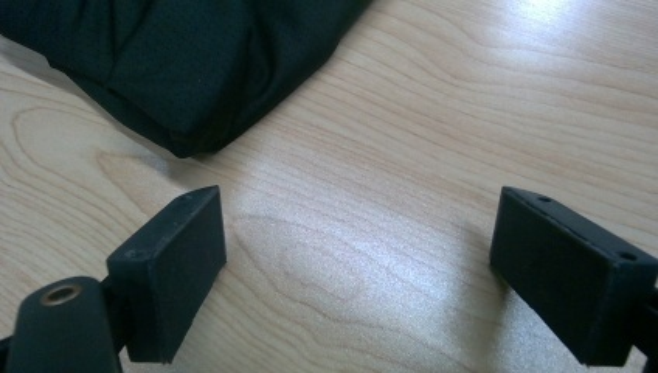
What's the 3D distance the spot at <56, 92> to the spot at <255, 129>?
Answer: 8.5 cm.
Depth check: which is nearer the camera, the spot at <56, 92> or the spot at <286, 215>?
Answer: The spot at <286, 215>.
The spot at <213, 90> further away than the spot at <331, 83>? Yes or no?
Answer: No.
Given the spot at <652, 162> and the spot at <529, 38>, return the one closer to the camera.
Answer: The spot at <652, 162>.
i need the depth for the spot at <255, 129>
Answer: 12.6 cm.
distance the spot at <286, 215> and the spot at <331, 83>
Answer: 5.9 cm.
